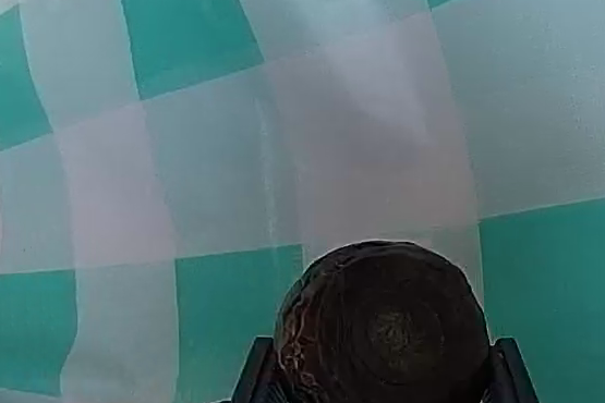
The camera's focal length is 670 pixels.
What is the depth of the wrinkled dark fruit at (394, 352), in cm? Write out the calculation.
Real size ~ 3.6 cm
Opposite edges: (284, 385), (485, 326)
Size in the image = sqrt((485 - 284)**2 + (385 - 326)**2) = 209 px
Distance = focal length * real size / size in the image = 670 * 3.6 / 209 = 11.5 cm
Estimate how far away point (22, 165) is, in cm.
26.5
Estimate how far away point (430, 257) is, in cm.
11.9
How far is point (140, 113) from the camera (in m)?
0.226
